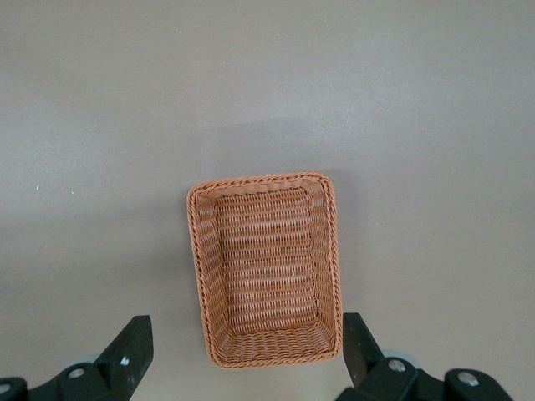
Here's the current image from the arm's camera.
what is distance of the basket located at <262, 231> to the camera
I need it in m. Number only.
0.593

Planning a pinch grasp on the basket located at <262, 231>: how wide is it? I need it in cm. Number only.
23.7

